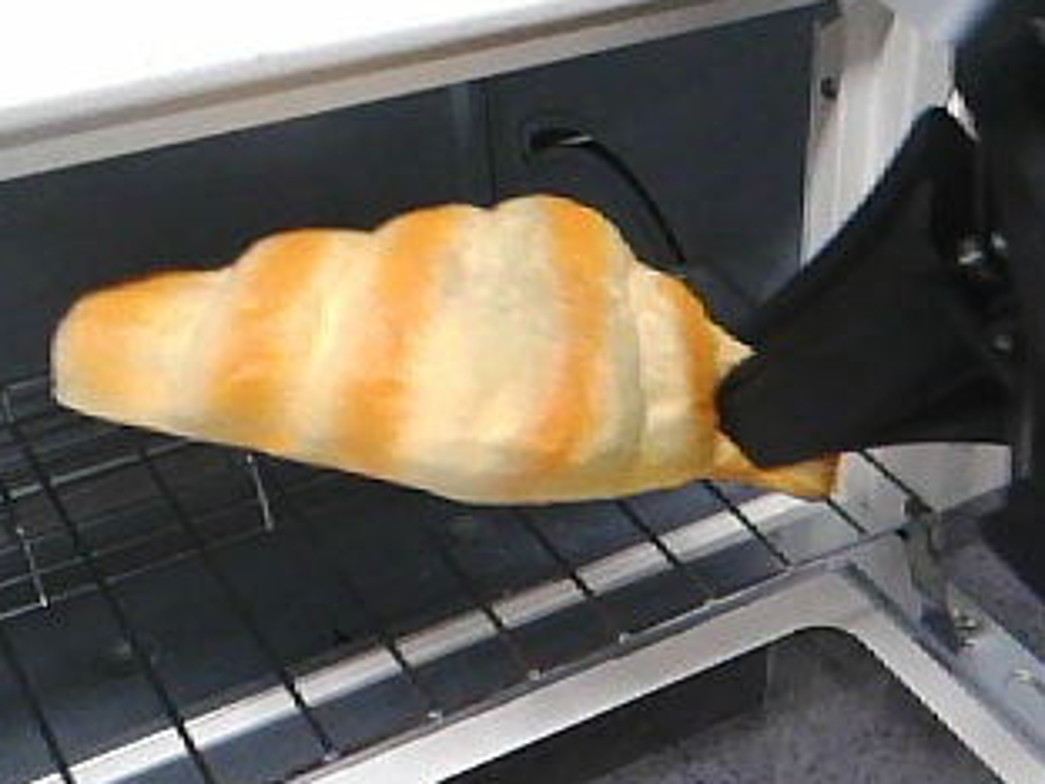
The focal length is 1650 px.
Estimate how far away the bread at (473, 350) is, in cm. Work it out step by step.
Real size ~ 12.5 cm
Edge pixels: (55, 362), (738, 344)
Apparent size = sqrt((738 - 55)**2 + (362 - 344)**2) = 683 px
Distance = focal length * real size / apparent size = 1650 * 12.5 / 683 = 30.2 cm
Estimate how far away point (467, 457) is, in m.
0.295
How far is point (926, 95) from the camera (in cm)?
38.4
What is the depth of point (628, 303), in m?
0.309
